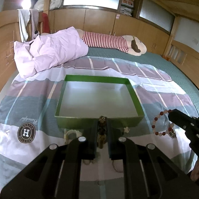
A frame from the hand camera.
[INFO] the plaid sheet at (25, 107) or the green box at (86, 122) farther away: The plaid sheet
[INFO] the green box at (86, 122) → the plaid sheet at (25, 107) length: 27.8 cm
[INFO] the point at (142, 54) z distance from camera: 101.9 cm
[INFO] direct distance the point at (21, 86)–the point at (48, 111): 26.3 cm
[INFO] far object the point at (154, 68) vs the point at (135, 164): The point at (154, 68)
